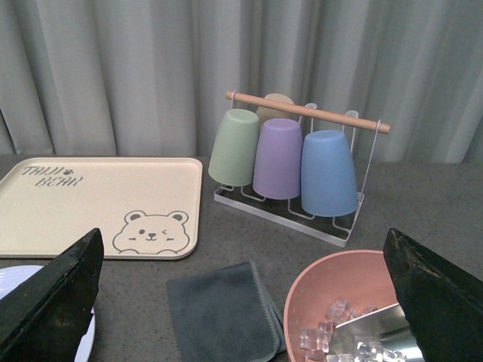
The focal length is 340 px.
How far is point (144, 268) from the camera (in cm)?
47.4
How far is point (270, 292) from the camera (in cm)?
43.7
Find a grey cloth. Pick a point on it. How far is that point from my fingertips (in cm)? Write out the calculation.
Where the fingertips would meet: pixel (235, 236), depth ≈ 10.0 cm
Grey cloth: pixel (222, 315), depth ≈ 39.9 cm
Ahead = object depth − fingertip depth = 39.9 − 10.0 = 29.9 cm
Right of the fingertips ≈ 0.8 cm
Down from the fingertips ≈ 15.9 cm
Distance = √(ahead² + right² + down²) = √(29.9² + 0.8² + 15.9²) = 33.9 cm
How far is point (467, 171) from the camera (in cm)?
67.6
